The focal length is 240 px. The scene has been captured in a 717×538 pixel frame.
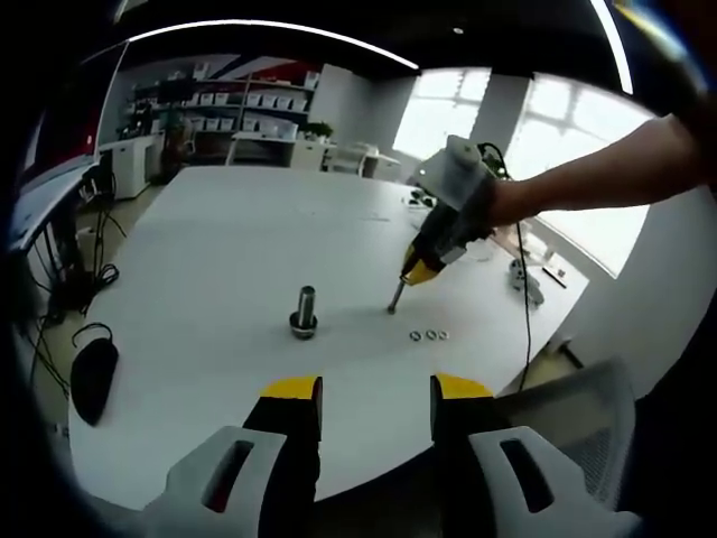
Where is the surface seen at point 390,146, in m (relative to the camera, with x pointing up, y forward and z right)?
(2.379, 4.012, 0.326)

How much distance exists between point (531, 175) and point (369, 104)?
4.07 meters

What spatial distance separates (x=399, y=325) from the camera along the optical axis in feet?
1.17

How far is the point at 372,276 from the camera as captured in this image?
44.9 cm

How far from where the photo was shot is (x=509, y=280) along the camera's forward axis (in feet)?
2.15

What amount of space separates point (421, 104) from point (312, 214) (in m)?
3.96

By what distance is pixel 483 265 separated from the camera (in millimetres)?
690

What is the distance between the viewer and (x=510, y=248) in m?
0.99

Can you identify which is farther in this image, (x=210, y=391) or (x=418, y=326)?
(x=418, y=326)

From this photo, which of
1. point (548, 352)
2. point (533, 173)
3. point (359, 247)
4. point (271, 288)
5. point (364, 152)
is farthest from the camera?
point (364, 152)

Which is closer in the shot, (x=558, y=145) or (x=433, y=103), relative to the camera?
(x=558, y=145)

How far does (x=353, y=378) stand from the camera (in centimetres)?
25.6

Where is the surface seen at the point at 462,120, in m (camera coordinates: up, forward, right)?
(2.197, 2.739, 1.285)

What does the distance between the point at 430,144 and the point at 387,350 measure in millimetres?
3759

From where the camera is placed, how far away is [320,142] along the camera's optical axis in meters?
2.92

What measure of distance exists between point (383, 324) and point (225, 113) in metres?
5.24

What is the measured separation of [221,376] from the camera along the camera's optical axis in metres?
0.20

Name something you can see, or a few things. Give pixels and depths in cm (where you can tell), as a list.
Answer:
- stud [304,311]: 26.5 cm
- table [202,258]: 33.7 cm
- mouse [93,379]
